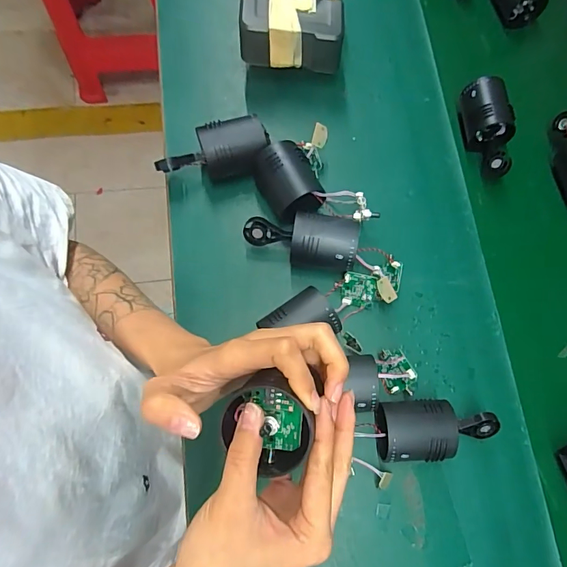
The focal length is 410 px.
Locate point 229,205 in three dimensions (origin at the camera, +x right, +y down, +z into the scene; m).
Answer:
(-0.057, -0.084, 0.482)

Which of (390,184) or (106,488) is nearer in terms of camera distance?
(106,488)

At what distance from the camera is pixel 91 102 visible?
1.48m

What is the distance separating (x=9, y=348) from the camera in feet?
0.82

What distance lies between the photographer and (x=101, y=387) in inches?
11.66

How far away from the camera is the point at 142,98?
4.818 ft

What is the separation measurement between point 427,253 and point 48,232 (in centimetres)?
36.8

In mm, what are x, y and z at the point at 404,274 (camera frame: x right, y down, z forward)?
(137, -9, 448)

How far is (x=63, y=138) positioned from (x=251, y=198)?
114.2cm

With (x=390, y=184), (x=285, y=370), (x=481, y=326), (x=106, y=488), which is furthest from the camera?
(x=390, y=184)

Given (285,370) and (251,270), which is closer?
(285,370)

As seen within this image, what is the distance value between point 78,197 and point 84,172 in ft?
0.26

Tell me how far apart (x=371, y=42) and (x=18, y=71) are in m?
1.44

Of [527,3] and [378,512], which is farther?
[527,3]

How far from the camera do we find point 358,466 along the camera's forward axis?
380 mm

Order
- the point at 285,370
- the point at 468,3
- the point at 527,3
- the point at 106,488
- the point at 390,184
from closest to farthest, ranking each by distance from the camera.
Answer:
the point at 285,370, the point at 106,488, the point at 390,184, the point at 527,3, the point at 468,3

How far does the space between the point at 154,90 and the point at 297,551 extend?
1528 millimetres

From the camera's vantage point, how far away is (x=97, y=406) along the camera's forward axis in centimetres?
29.1

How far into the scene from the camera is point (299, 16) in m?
0.47

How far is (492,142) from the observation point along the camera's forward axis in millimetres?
507

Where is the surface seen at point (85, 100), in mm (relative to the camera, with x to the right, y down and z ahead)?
(-627, -583, 1487)

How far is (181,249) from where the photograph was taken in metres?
0.48

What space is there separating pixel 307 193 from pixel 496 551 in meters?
0.40
